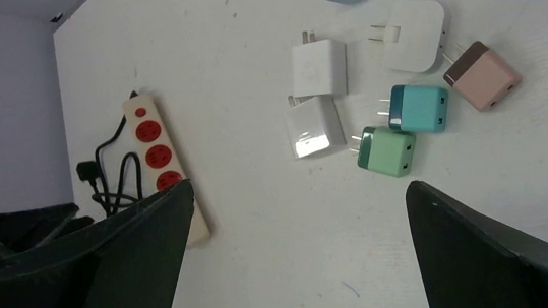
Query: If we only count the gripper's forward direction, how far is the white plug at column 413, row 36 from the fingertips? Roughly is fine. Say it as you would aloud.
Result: twenty-two centimetres
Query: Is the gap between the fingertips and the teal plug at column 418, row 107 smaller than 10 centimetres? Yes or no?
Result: no
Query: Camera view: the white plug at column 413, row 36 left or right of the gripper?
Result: right
